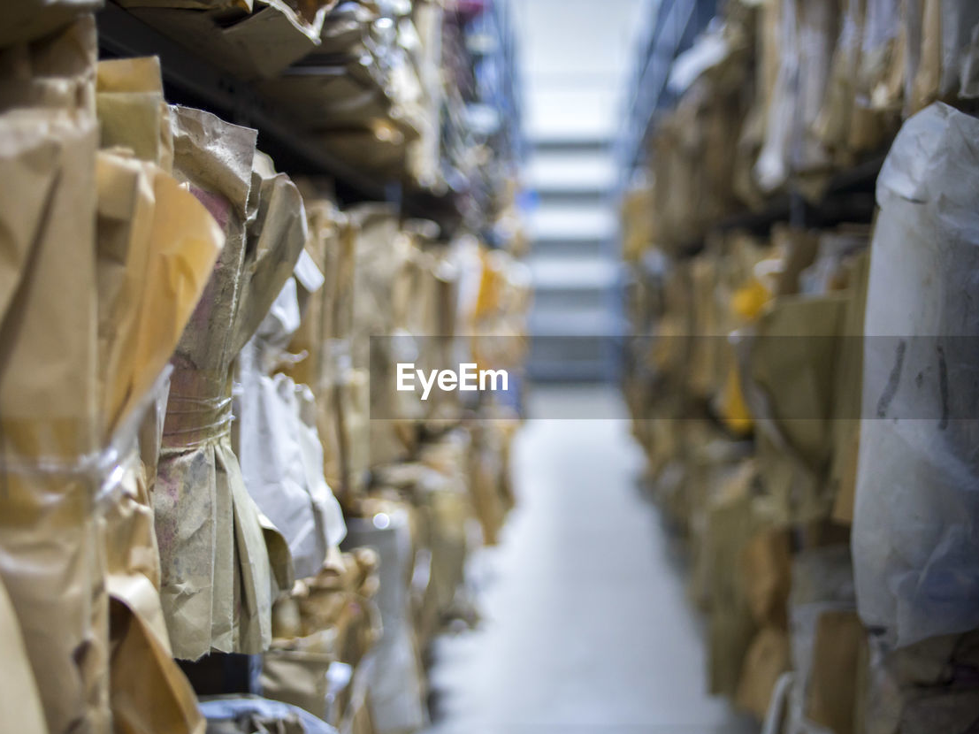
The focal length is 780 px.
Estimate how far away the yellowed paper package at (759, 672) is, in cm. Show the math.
Opposite edges: (783, 630), (742, 710)
Actual size: about 19.4 cm
Size in pixels = sqrt((783 - 742)^2 + (710 - 630)^2) = 90 px
Depth = focal length * actual size / size in pixels = 780 * 19.4 / 90 = 168.1 cm
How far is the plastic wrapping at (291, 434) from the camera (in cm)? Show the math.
Opposite edges: (284, 282), (313, 575)
Actual size: about 33.2 cm
Size in pixels = sqrt((313 - 284)^2 + (575 - 282)^2) = 294 px
Depth = focal length * actual size / size in pixels = 780 * 33.2 / 294 = 88.1 cm
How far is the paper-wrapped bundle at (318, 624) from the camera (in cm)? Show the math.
Opposite edges: (366, 548), (304, 709)
Actual size: about 25.5 cm
Size in pixels = sqrt((366 - 304)^2 + (709 - 548)^2) = 173 px
Depth = focal length * actual size / size in pixels = 780 * 25.5 / 173 = 115.0 cm
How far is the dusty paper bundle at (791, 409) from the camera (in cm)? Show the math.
Opposite edges: (797, 297), (808, 524)
Actual size: about 37.0 cm
Size in pixels = sqrt((808 - 797)^2 + (524 - 297)^2) = 227 px
Depth = focal length * actual size / size in pixels = 780 * 37.0 / 227 = 127.1 cm
